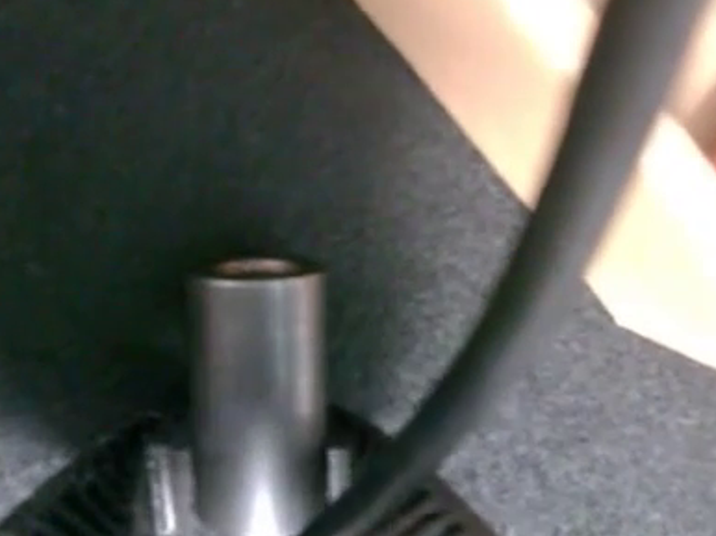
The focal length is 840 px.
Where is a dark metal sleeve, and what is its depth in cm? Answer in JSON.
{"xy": [258, 310], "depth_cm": 10.8}
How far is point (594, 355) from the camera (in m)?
0.151
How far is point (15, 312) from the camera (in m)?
0.130
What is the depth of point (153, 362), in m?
0.137
